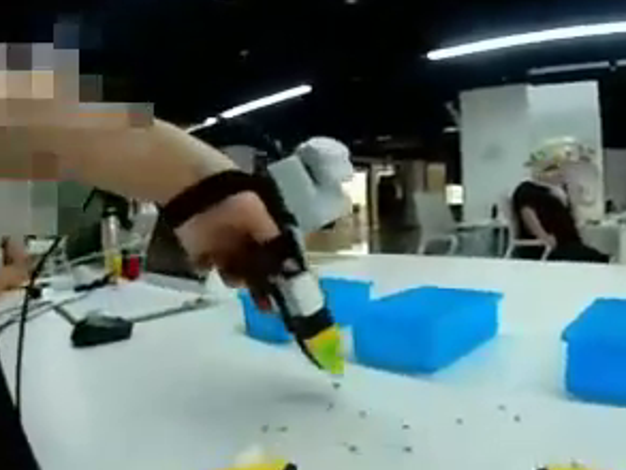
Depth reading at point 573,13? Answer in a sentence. The camera's distance to point 573,13 comes out to 2.74 metres.
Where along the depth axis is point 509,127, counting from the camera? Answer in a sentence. Point 509,127 is at a depth of 4.04 metres.
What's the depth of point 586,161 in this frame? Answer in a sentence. Measured from the camera, point 586,161 is 3.56 metres away.
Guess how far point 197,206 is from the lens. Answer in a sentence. Measured from the camera, point 197,206 is 0.34 metres away.
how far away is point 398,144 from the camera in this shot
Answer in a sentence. Seen from the camera, point 398,144 lies at a depth of 4.57 metres.
